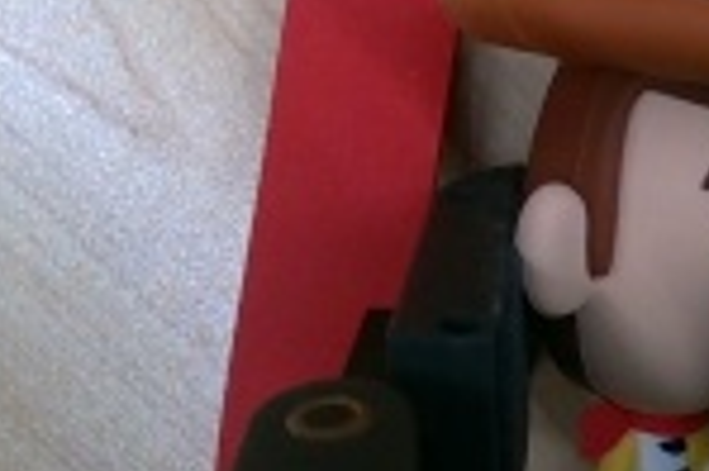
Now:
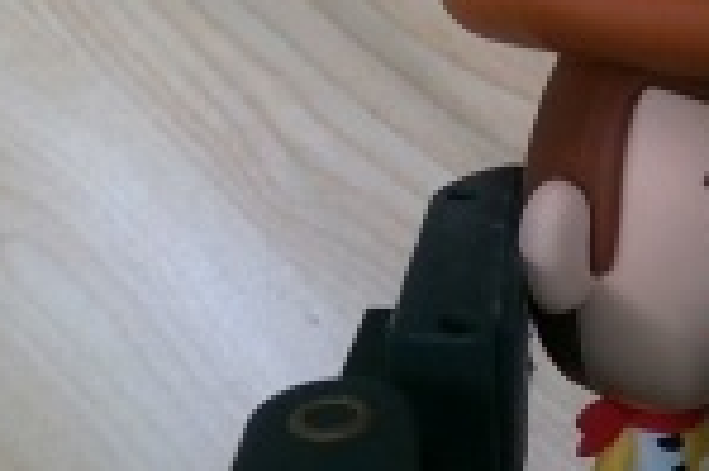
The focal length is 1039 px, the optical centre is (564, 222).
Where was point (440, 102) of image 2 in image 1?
out of view
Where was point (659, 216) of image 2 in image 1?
moved
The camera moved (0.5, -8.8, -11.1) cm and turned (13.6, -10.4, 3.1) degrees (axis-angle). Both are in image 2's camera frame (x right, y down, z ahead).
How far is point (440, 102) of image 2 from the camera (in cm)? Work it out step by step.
Match in image 1: out of view, so can't triangulate
Depth by eye ≈ 23.5 cm
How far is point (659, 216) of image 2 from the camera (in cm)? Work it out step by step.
Match in image 1: it moved, so can't triangulate
Depth by eye ≈ 8.9 cm
